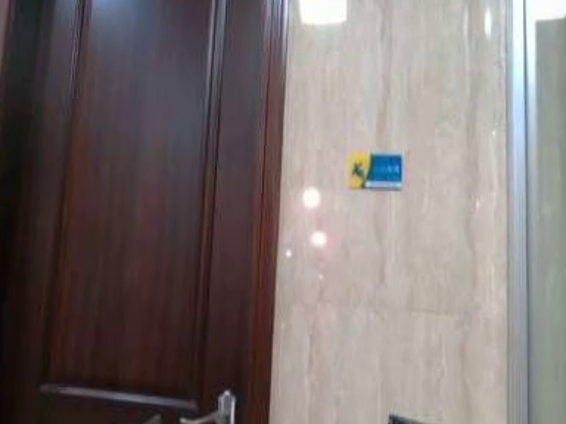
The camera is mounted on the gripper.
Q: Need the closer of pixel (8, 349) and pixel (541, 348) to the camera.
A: pixel (541, 348)
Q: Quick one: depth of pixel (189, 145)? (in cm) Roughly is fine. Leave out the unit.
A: 130
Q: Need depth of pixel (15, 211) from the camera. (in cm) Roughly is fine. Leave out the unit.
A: 129
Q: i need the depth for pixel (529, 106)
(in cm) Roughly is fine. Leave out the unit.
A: 110
